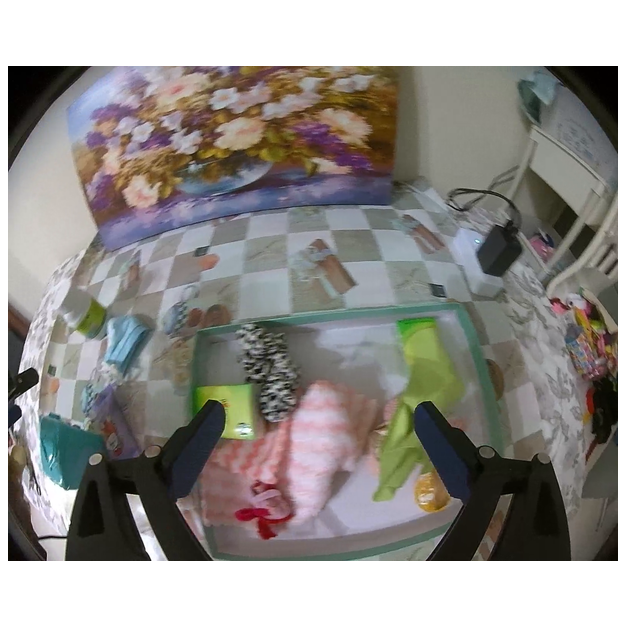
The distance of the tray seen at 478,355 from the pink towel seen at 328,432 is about 183mm.
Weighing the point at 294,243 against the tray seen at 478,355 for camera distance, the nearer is the tray seen at 478,355.
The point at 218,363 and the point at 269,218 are 247mm apart.
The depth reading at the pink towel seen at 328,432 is 163mm.
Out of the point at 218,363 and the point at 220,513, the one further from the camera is the point at 218,363.
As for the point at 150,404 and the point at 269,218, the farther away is the point at 269,218.
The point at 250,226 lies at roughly 336mm from the camera.
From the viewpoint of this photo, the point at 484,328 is 258mm away.
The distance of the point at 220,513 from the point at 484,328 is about 373mm.
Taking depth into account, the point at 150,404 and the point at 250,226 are 297mm apart.
